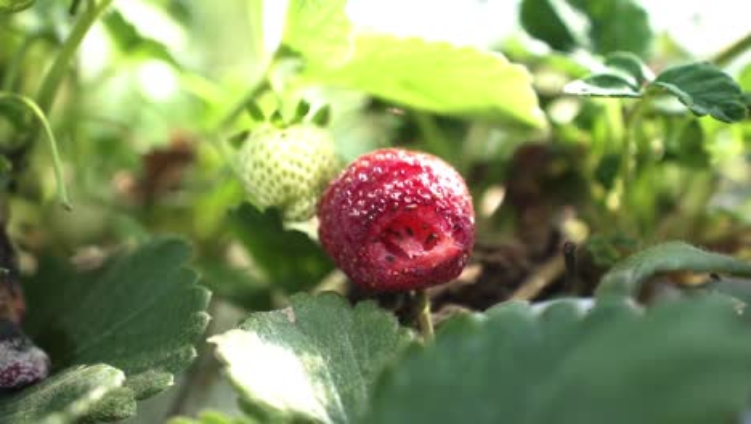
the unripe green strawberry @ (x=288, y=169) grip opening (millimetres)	18
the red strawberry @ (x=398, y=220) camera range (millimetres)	247
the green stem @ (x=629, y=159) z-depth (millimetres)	285
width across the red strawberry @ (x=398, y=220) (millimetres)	24
